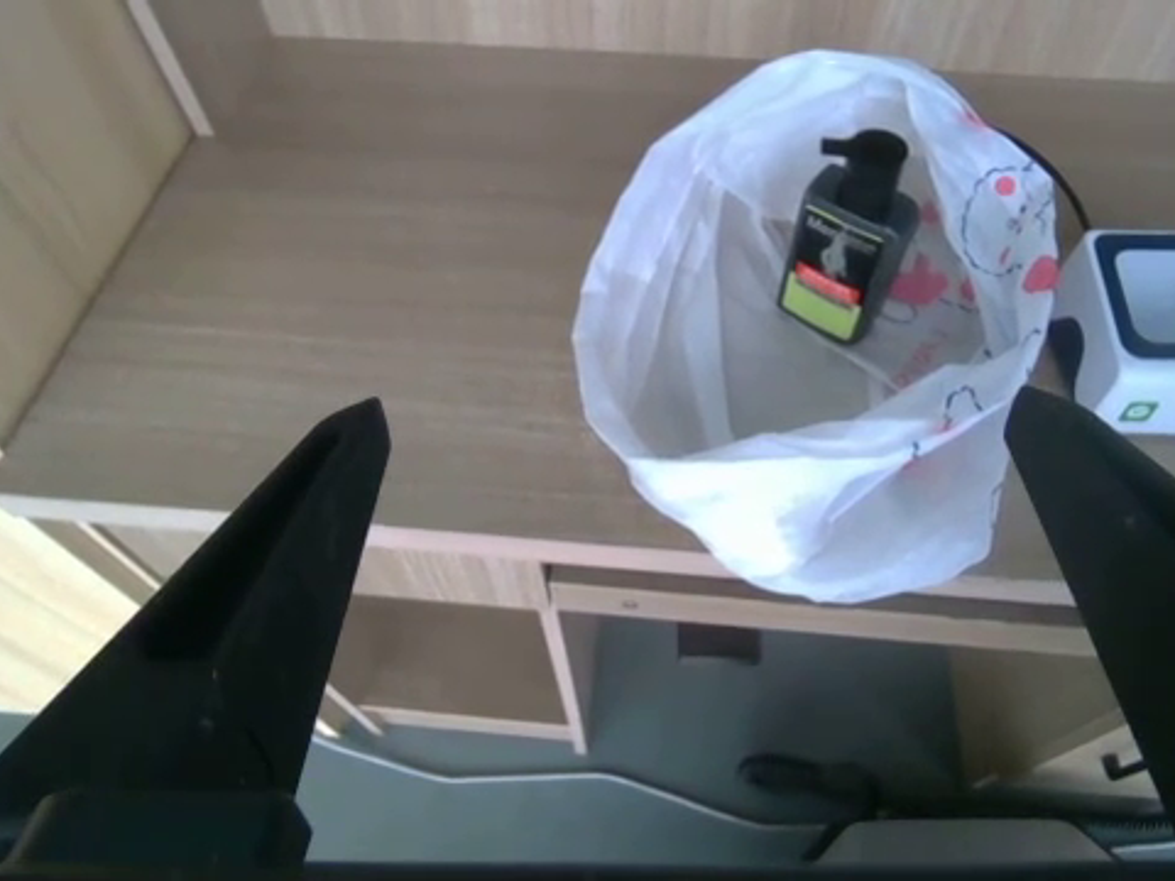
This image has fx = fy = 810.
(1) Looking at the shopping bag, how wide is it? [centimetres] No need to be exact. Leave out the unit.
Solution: 25
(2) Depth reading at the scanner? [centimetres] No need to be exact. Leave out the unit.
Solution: 45
